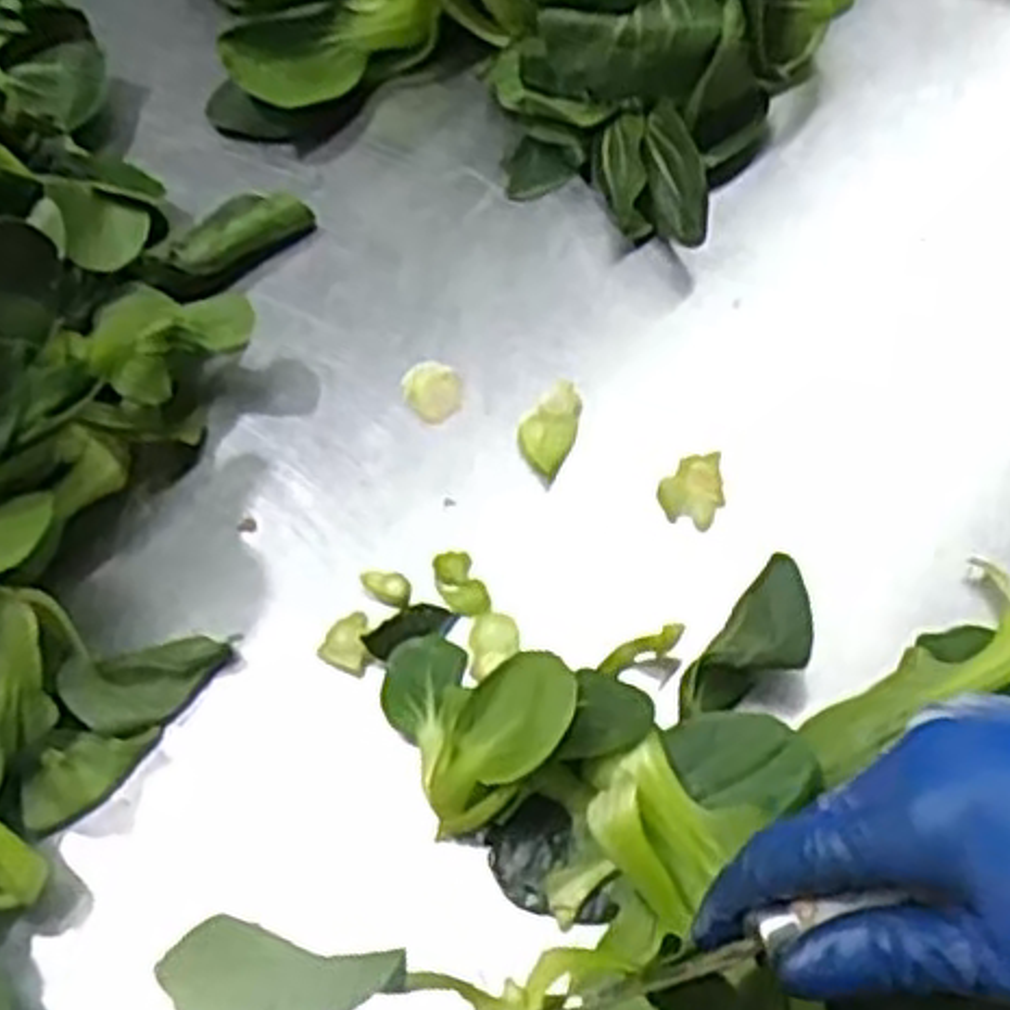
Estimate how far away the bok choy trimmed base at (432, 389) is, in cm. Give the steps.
Opposite edges: (432, 360), (432, 425)
True size: about 2.4 cm
Size in pixels = 425 - 360 = 65 px
Focal length: about 1320 px
Distance = focal length * true size / size in pixels = 1320 * 2.4 / 65 = 48.7 cm
